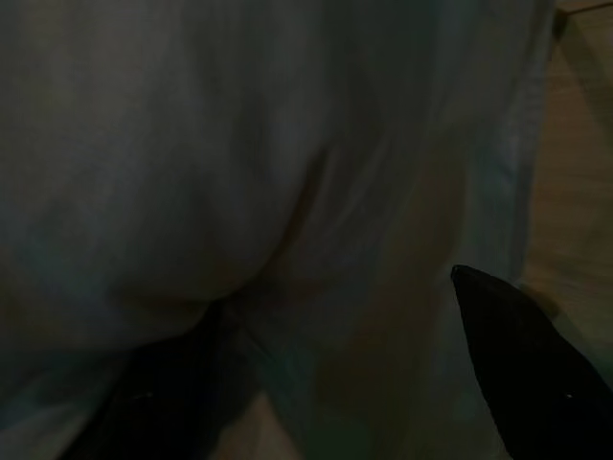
- How far back from the lens is the surface at (518,320)?
1: 49 millimetres
2: 80 millimetres
3: 130 millimetres
- 2
- The surface at (529,332) — depth?
1: 162 millimetres
2: 77 millimetres
- 2
- Tell me how far into the scene the surface at (535,318) sits, measured from the camera.
1: 46 millimetres
2: 144 millimetres
3: 255 millimetres
4: 82 millimetres
- 4
- How far is it from the surface at (535,318) over to the surface at (518,320)?
- 5 millimetres
